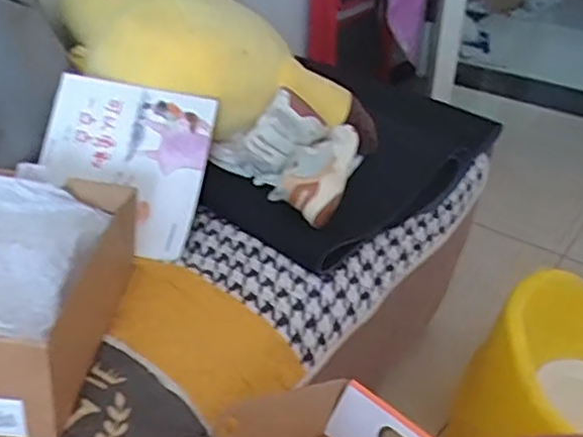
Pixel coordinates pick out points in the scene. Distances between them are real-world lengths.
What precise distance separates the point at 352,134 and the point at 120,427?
46.0cm

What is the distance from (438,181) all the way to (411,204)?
0.051m

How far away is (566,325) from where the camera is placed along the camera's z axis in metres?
0.970

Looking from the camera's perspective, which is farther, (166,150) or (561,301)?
(561,301)

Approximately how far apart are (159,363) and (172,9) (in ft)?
1.708

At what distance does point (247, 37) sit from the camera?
87.0 cm

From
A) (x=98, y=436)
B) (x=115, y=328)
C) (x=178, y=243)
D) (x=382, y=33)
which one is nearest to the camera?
(x=98, y=436)

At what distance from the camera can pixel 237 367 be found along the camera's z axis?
24.29 inches

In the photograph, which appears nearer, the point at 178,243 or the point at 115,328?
the point at 115,328

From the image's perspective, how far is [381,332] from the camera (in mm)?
1067

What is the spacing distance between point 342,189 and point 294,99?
0.403ft

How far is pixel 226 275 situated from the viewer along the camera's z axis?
0.724 metres

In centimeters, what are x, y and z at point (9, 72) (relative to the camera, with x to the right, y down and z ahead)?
(-36.5, -18.9, 82.1)

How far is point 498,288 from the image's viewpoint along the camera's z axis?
1605 mm

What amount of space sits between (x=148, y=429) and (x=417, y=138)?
0.532 metres

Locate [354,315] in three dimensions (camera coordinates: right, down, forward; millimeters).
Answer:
(73, 113, 738)

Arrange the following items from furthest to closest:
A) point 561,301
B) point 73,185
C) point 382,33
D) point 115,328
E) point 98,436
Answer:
point 382,33 > point 561,301 > point 73,185 > point 115,328 > point 98,436

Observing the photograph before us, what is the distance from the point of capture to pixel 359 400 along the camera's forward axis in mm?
569

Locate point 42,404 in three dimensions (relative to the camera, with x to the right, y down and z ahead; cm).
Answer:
(-18.8, 14.0, 47.7)

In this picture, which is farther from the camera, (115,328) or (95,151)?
(95,151)

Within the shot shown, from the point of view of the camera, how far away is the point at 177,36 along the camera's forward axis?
876 mm

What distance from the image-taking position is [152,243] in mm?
781

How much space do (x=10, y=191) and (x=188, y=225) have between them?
0.699 ft
